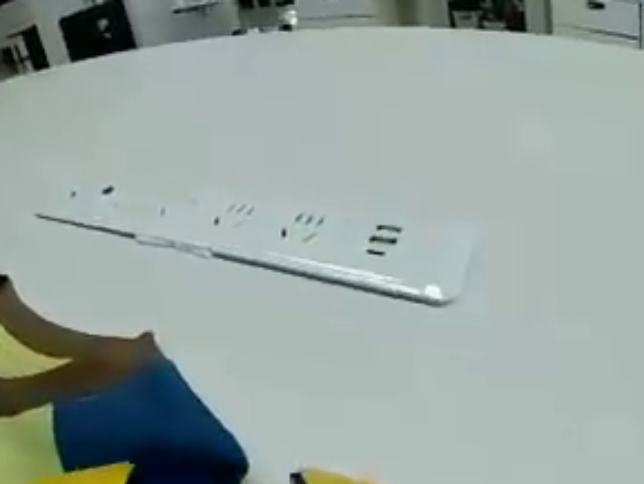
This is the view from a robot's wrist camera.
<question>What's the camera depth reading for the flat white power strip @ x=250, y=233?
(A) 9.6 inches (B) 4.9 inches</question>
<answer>A</answer>
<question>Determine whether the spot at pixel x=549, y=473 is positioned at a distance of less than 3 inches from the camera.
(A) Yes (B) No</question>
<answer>B</answer>
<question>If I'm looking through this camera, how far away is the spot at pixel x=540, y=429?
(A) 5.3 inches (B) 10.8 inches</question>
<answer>A</answer>
